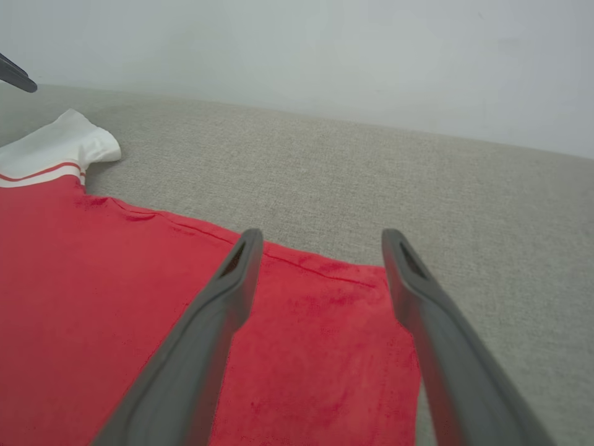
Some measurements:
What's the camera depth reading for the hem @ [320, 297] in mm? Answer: ~186 mm
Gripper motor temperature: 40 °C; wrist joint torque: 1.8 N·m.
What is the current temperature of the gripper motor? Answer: The gripper motor temperature is 40 °C.
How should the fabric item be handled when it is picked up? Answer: Pinch an edge and lift gently.
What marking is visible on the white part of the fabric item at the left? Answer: A thin red stripe
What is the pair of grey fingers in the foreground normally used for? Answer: They are normally used for grasping and holding objects.
